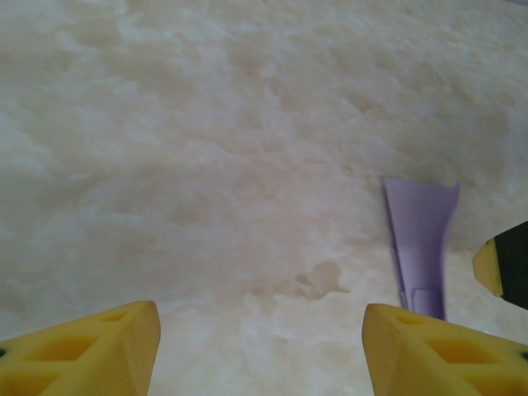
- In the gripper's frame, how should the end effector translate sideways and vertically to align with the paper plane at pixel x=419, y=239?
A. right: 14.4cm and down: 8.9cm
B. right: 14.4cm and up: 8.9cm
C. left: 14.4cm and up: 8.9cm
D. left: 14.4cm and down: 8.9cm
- A. right: 14.4cm and down: 8.9cm
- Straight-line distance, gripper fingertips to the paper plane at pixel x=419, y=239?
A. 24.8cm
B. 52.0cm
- A. 24.8cm
